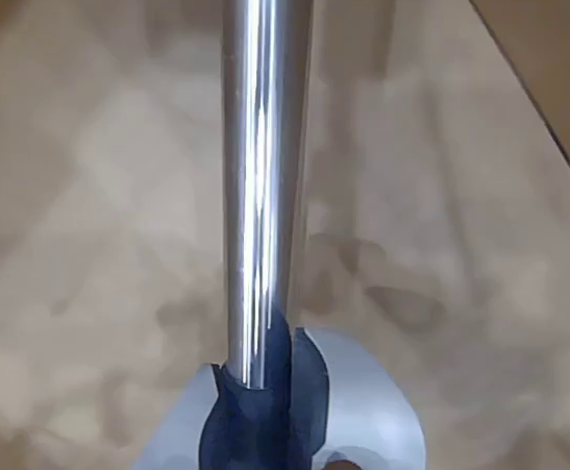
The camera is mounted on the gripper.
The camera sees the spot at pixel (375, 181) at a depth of 143 mm.
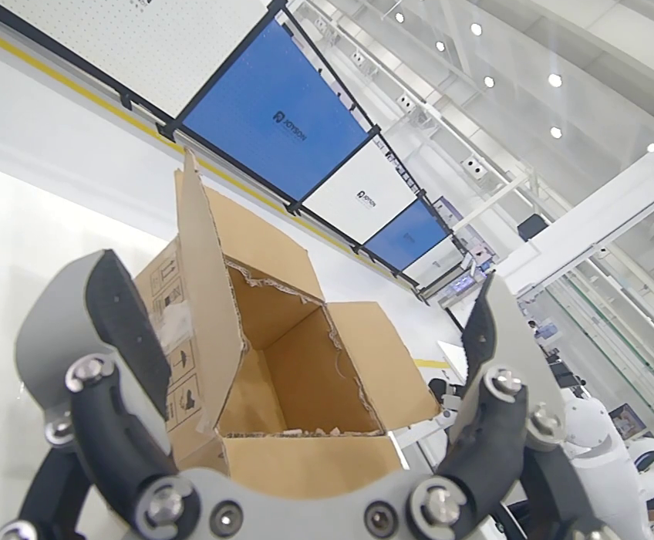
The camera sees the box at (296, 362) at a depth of 634 mm.
